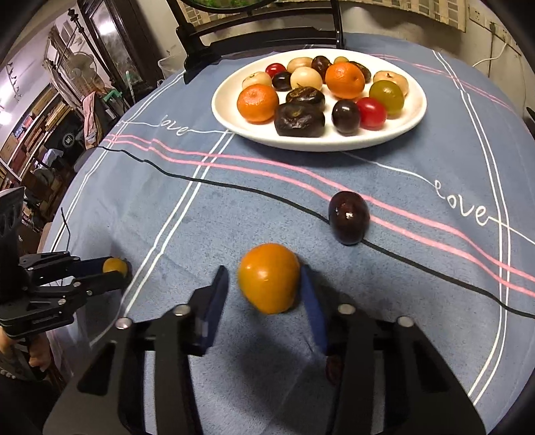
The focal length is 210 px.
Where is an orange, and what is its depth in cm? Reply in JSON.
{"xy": [268, 272], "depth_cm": 10.7}
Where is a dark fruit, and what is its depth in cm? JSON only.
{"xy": [348, 209], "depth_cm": 11.9}
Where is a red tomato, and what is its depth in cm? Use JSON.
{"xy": [372, 110], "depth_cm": 14.9}
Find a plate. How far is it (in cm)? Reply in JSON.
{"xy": [225, 95], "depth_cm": 22.7}
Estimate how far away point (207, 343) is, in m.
0.066
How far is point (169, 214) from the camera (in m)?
0.191
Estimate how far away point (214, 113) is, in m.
0.192
